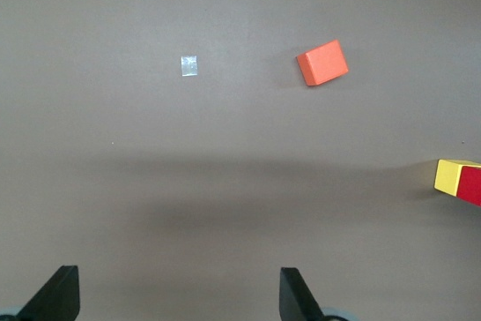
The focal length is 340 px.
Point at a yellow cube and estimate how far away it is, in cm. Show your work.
Pixel: (448, 172)
Edge pixels: (453, 195), (460, 160)
Size in pixels = √((460 − 453)² + (195 − 160)²) = 36 px
Actual size ≈ 5.4 cm
Depth = focal length × actual size / size in pixels = 340 × 5.4 / 36 = 51.0 cm
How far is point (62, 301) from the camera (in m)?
0.133
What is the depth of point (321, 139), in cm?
54.2
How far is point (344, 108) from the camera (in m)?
0.535
